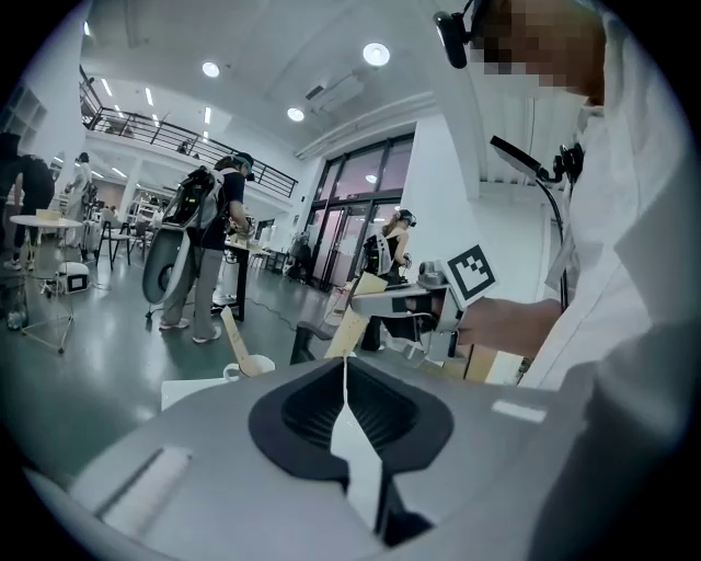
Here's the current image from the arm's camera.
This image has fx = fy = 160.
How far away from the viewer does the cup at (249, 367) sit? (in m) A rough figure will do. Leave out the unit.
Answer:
0.27
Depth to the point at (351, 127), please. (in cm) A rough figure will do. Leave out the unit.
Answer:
385
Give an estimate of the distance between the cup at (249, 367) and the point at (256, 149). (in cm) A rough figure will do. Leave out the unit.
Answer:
694
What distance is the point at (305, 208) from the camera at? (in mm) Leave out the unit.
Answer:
5342
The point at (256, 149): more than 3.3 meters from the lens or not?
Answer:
Yes.
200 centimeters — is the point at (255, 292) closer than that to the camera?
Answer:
No.
